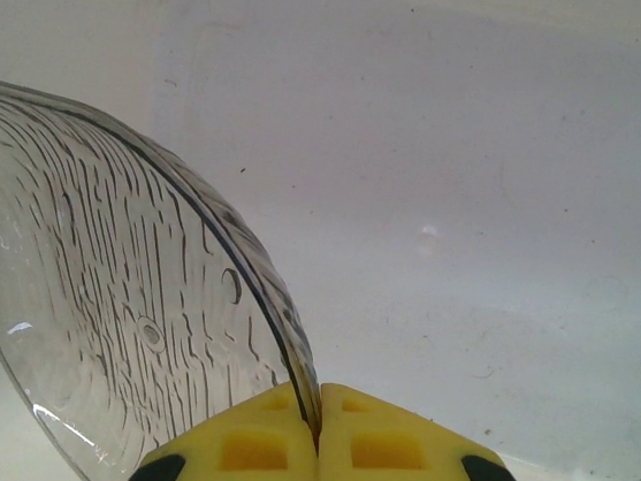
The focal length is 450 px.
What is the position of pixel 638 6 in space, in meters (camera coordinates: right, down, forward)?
(0.112, -0.082, 0.156)

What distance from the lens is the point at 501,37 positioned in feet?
0.552

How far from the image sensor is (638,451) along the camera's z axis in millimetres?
203

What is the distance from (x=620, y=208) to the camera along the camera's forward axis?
17.5cm

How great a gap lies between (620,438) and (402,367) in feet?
0.336

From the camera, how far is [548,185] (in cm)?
17.9

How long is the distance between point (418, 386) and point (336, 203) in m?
0.099

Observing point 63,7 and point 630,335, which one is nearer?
point 630,335

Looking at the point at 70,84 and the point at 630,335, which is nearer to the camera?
the point at 630,335

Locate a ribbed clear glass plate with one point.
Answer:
(122,310)

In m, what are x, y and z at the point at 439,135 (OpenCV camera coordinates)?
(0.048, -0.043, 0.183)

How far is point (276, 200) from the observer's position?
20.6cm

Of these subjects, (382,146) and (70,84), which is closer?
(382,146)

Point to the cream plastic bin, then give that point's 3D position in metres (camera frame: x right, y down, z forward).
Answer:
(467, 193), at (0.061, -0.019, 0.187)

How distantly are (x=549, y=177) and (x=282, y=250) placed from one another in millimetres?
119

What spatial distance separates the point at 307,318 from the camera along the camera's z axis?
22.2 cm

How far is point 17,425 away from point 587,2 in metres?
0.400

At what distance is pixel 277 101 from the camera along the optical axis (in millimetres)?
194

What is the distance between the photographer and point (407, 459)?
0.071 meters
